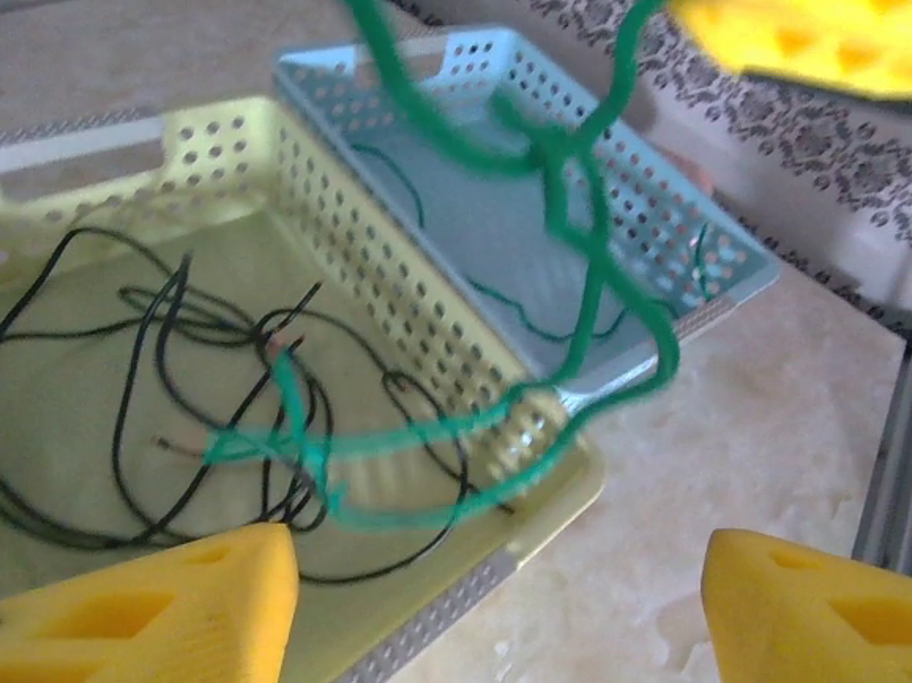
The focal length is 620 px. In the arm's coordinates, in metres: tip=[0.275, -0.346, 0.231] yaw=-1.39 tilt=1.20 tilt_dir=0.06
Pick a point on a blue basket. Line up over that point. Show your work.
Blue basket: pixel (475, 224)
Going straight down, the gripper lands: below the image
Gap right in the image ~ 0.041 m
Gap up in the image ~ 0.328 m
Image right, in the arm's axes = (cos(yaw), sin(yaw)) = (cos(-1.39), sin(-1.39)) = (0.180, -0.984)
Image up, in the arm's axes = (-sin(yaw), cos(yaw)) = (0.984, 0.180)
Move = gap right * image right + gap up * image up = 0.041 * (0.180, -0.984) + 0.328 * (0.984, 0.180) = (0.330, 0.019) m
New position = tip + move = (0.275, -0.346) + (0.330, 0.019) = (0.605, -0.327) m
Distance to move = sqrt(0.330**2 + 0.019**2) = 0.331 m
Lined up before the move (within 0.02 m)? 0.331 >= 0.02, so no
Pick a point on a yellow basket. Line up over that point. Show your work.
Yellow basket: pixel (272, 216)
Going straight down, the gripper lands: below the image
Gap right in the image ~ -0.096 m
Gap up in the image ~ 0.289 m
Image right, in the arm's axes = (cos(yaw), sin(yaw)) = (cos(-1.39), sin(-1.39)) = (0.180, -0.984)
Image up, in the arm's axes = (-sin(yaw), cos(yaw)) = (0.984, 0.180)
Move = gap right * image right + gap up * image up = -0.096 * (0.180, -0.984) + 0.289 * (0.984, 0.180) = (0.267, 0.146) m
New position = tip + move = (0.275, -0.346) + (0.267, 0.146) = (0.542, -0.200) m
Distance to move = sqrt(0.267**2 + 0.146**2) = 0.304 m
Lined up before the move (within 0.02 m)? 0.304 >= 0.02, so no
